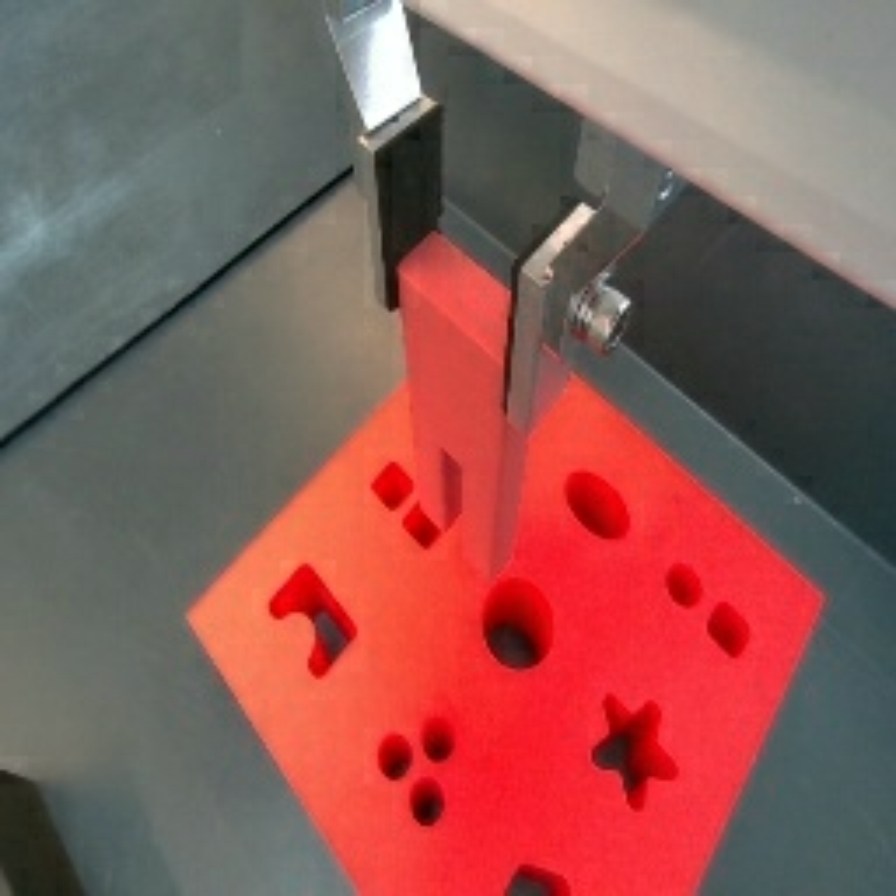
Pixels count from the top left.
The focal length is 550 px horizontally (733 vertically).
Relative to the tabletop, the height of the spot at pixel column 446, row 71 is 8.1 centimeters.
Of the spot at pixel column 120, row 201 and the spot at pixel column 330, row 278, the spot at pixel column 120, row 201 is higher.
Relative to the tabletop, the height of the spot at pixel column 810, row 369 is 6.1 centimeters.
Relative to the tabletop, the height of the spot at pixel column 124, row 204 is 4.9 centimeters.
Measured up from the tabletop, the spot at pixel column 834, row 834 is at 0.0 centimeters.
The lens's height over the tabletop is 31.1 centimeters.
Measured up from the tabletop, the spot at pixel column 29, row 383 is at 1.5 centimeters.
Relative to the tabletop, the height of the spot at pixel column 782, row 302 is 8.1 centimeters.
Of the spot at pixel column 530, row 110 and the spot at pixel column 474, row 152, the spot at pixel column 530, row 110 is higher.
